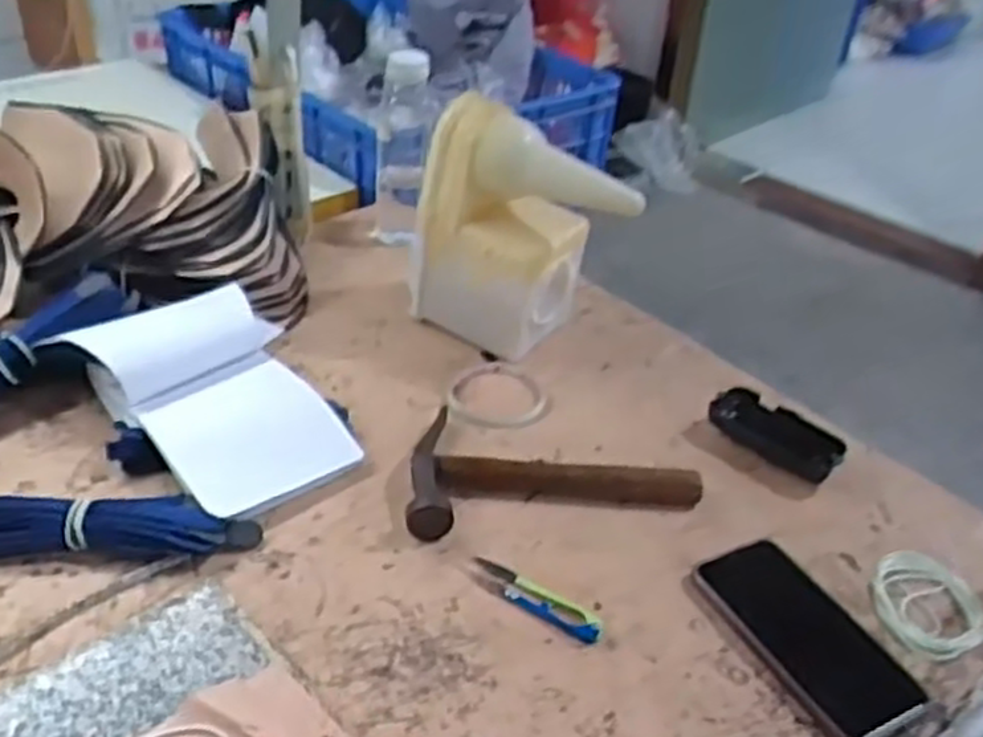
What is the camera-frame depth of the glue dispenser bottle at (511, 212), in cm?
82.9
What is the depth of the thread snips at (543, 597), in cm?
63.3
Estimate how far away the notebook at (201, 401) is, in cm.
72.5
